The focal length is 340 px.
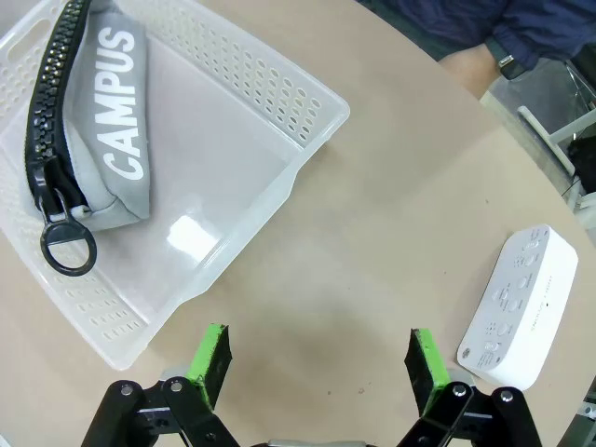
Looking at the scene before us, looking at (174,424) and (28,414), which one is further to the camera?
(28,414)

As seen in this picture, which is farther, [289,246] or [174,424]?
[289,246]

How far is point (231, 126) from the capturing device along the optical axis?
269mm

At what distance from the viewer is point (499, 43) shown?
294mm

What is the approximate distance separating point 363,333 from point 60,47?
0.967 ft

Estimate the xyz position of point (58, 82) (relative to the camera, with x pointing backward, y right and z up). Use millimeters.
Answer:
(-165, -149, 97)

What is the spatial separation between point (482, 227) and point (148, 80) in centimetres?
32.3

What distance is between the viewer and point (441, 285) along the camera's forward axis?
0.800 feet

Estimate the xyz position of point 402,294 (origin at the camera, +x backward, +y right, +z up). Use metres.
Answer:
(-0.244, 0.083, -0.046)

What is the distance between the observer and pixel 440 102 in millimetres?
270

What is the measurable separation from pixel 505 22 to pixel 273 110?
0.286m

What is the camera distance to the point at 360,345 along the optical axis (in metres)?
0.238

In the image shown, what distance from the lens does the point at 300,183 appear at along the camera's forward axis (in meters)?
0.259

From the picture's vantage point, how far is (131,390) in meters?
0.089

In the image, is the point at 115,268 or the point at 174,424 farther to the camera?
the point at 115,268

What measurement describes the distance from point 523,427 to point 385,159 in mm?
225

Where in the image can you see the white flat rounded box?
(521,308)

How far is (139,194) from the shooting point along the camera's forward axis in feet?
0.755
